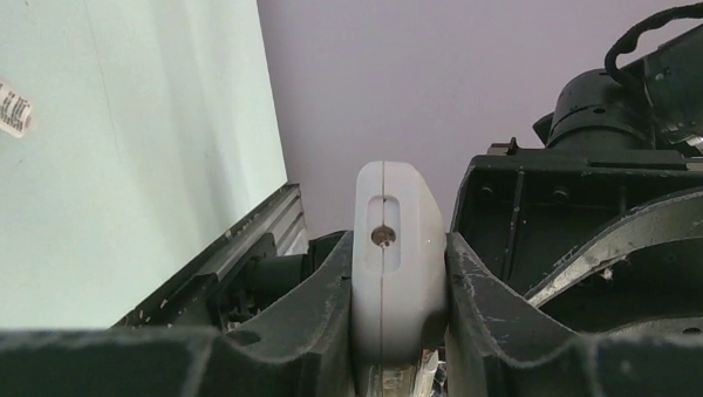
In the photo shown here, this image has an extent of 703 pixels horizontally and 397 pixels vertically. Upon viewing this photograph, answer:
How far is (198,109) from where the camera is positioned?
0.501m

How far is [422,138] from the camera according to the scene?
2.613 ft

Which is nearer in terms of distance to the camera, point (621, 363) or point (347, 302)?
point (621, 363)

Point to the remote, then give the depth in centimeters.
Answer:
(398, 251), 10.2 centimeters

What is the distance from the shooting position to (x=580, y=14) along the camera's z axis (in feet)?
2.385

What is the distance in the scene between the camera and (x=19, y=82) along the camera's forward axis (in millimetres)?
280

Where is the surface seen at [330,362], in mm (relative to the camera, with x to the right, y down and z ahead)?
(-3, 25, 79)

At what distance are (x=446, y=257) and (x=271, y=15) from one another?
73.1 centimetres

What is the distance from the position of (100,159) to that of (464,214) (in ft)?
0.818

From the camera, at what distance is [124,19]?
38.7 centimetres

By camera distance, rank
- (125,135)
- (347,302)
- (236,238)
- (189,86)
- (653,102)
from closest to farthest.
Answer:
(347,302), (653,102), (125,135), (189,86), (236,238)

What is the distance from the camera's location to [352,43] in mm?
774

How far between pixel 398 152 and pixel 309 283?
71.2 centimetres

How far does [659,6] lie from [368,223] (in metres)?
0.821

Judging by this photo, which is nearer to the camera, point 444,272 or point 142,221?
point 444,272

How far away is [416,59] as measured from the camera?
2.524 ft

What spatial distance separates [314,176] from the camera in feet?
2.713

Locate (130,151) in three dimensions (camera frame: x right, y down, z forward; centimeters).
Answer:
(-15.5, -3.4, 37.7)
